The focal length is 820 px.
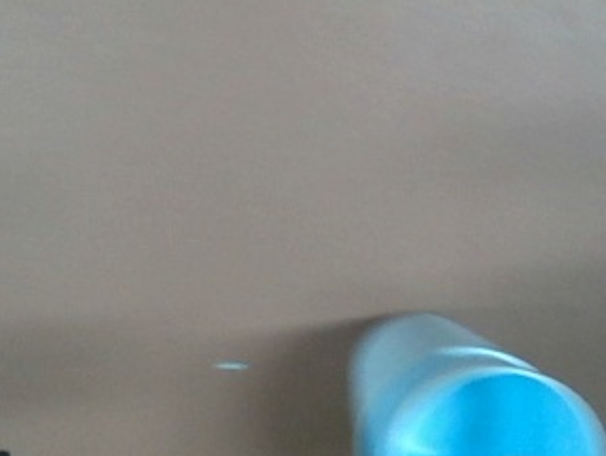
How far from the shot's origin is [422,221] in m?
0.381

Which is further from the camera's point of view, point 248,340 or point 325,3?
point 248,340

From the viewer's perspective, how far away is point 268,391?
1.276 feet

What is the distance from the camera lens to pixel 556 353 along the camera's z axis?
0.400m

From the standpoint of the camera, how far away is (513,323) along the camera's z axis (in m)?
0.395

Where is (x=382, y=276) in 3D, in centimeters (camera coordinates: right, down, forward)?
(3.7, 2.2, 38.4)

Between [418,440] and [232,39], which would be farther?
[418,440]

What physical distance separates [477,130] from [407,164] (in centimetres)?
3.6

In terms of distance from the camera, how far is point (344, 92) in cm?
36.5

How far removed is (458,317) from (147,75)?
7.16 inches

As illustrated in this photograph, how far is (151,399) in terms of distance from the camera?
38.5cm

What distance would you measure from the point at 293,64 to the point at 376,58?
0.122ft

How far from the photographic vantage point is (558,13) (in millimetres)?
368

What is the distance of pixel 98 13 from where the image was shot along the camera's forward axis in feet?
1.144

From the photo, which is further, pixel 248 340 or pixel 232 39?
pixel 248 340

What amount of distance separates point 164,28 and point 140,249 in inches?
3.86

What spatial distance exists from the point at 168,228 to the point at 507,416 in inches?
6.67

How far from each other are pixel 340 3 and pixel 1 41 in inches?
5.78

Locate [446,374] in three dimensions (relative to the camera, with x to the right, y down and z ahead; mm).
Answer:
(51, 52, 296)

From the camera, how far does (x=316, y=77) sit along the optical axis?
36.3cm

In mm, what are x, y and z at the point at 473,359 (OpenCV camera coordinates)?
(64, 49, 308)
